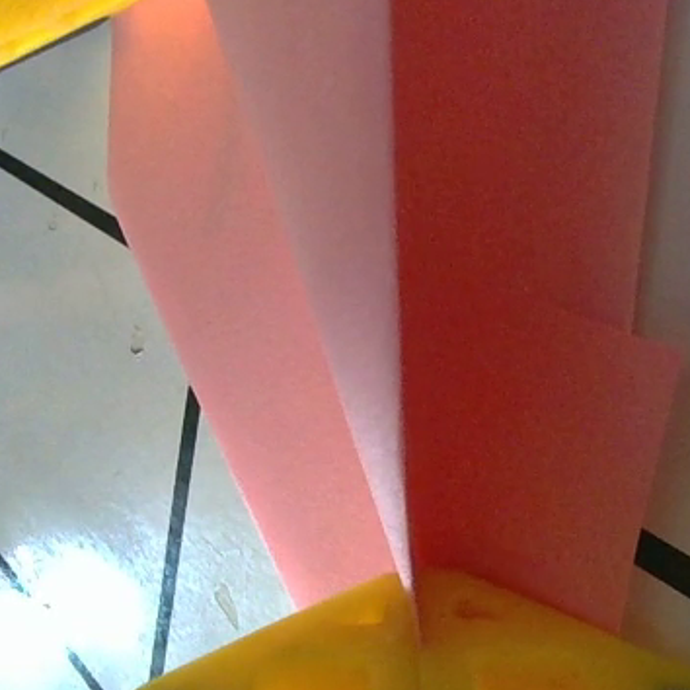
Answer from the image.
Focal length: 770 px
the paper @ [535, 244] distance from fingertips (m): 0.05
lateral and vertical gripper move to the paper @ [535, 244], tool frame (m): right by 0.01, up by 0.04
